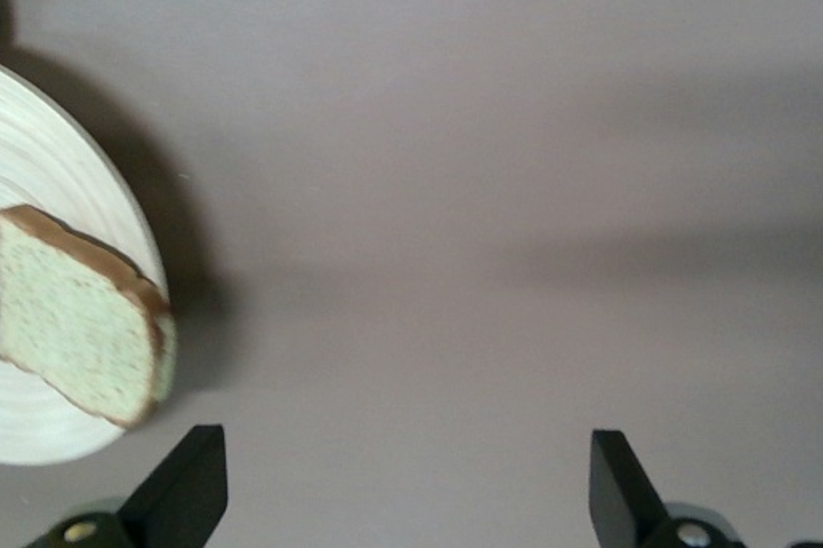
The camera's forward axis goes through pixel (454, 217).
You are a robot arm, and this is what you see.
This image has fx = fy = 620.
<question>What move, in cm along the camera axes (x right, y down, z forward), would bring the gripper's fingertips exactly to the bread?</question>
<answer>(-21.9, 0.6, 21.9)</answer>
